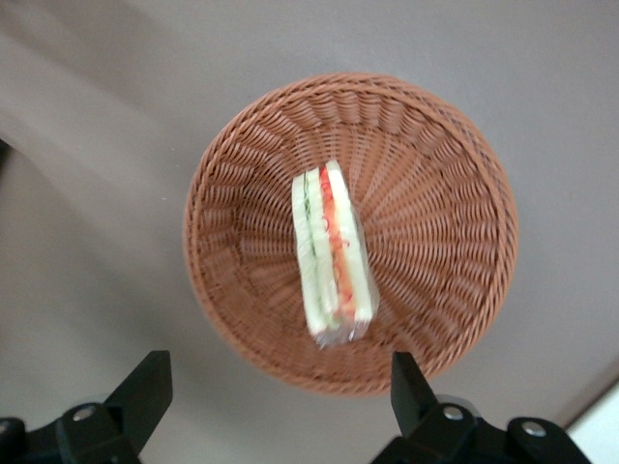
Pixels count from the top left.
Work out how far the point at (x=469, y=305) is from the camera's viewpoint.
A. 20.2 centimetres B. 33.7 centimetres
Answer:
B
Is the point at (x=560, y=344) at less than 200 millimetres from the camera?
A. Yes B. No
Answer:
B
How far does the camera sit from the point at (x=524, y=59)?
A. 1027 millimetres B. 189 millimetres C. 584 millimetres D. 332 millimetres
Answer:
D
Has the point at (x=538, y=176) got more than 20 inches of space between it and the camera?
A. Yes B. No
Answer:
B
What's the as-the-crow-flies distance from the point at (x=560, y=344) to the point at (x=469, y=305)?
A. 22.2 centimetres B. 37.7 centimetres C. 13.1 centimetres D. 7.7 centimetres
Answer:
C
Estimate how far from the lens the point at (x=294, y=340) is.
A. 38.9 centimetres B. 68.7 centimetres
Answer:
A
